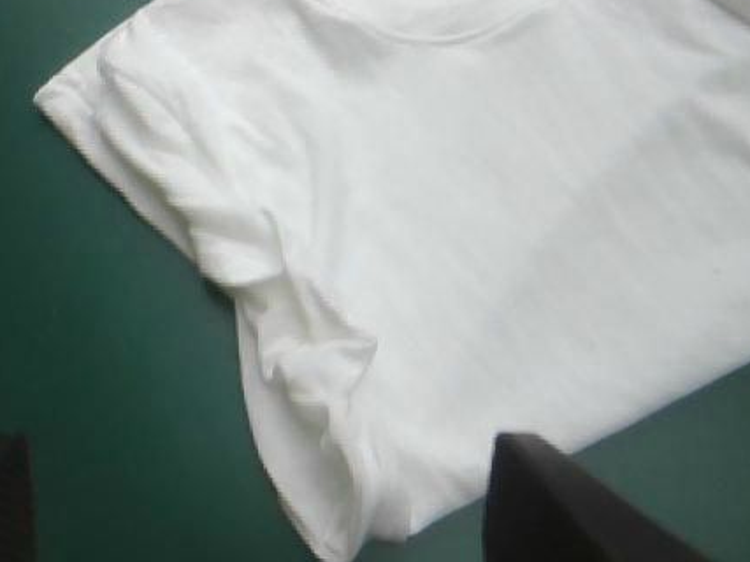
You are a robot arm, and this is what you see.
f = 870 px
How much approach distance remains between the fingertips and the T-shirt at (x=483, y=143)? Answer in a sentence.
Moving straight along its axis, the tool tip reaches the level of the T-shirt at (x=483, y=143) after 30.1 cm.
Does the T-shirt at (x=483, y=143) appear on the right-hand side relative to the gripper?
yes
